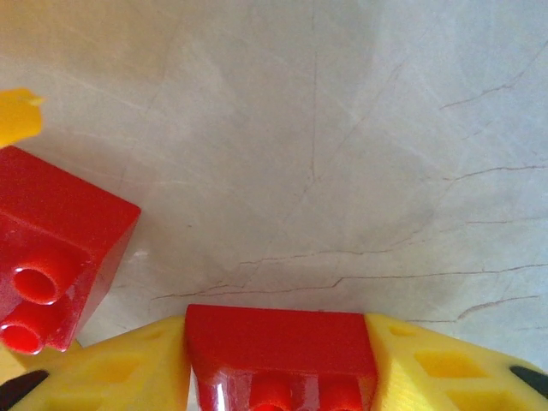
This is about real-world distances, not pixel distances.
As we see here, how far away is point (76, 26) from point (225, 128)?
32 millimetres

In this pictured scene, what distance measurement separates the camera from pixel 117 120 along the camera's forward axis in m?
0.069

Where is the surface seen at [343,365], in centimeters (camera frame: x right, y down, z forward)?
(1.7, 3.6, 7.5)

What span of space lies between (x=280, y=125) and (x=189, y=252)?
3.9 cm

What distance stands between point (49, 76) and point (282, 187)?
0.170 feet

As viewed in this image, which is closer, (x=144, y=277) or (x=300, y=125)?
(x=300, y=125)

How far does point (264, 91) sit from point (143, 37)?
0.95 inches

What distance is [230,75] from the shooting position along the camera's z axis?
6.4 cm

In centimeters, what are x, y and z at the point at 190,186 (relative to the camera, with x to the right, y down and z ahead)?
(-1.8, -0.5, 7.5)

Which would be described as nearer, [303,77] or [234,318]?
[303,77]

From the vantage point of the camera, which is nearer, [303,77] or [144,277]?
[303,77]

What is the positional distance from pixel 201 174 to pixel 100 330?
6.1 centimetres

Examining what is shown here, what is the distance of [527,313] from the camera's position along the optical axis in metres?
0.087

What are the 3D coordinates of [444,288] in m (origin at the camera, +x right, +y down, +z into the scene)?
(0.044, 0.021, 0.084)

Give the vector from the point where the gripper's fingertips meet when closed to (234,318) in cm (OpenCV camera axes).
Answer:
(-1.1, -0.7, -0.8)

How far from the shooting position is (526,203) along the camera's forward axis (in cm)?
7.2

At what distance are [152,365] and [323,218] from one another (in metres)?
0.046

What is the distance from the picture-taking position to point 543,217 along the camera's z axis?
74 millimetres

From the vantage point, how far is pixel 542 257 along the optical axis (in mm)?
79

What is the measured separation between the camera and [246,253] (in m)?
0.083

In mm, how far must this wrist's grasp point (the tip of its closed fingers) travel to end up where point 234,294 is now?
16

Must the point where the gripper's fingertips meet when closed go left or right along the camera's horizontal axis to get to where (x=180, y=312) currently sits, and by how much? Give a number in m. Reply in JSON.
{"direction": "left", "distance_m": 0.026}

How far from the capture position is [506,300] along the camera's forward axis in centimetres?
8.5

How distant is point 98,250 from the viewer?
64 mm
